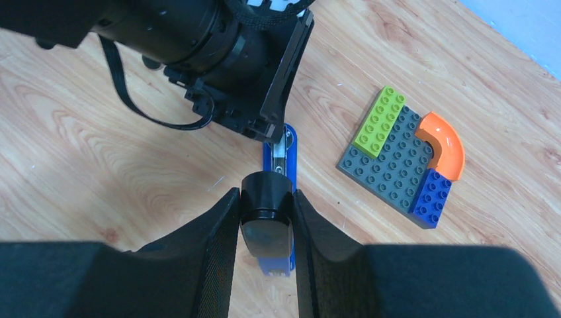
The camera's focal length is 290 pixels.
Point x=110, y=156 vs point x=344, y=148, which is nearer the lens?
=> point x=110, y=156
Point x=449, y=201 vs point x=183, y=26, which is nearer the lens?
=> point x=183, y=26
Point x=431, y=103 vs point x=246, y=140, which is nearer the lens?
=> point x=246, y=140
